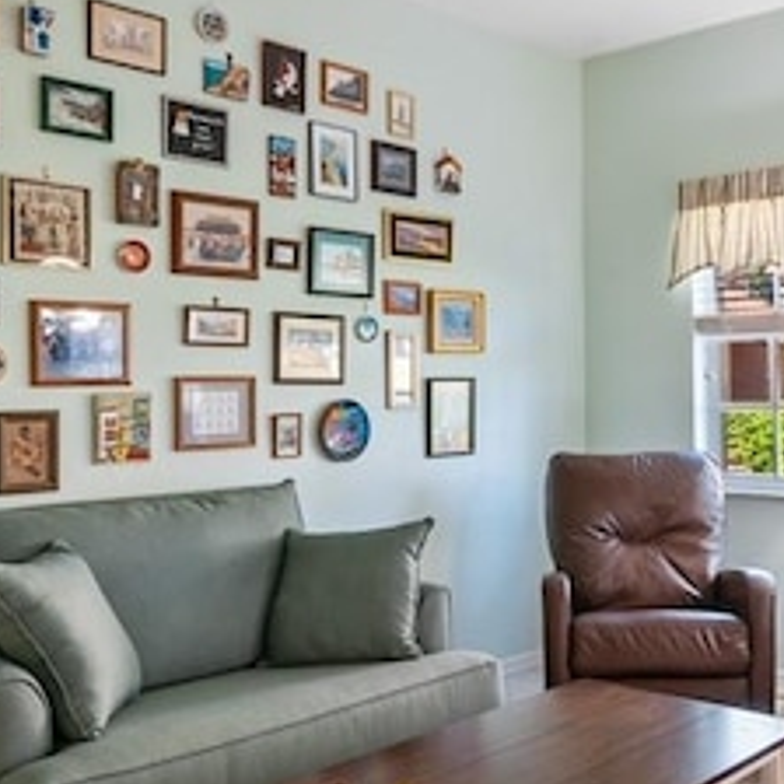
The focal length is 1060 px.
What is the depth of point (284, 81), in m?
3.588
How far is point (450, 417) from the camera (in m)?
4.137
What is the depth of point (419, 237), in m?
4.020
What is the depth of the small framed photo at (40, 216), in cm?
299.8
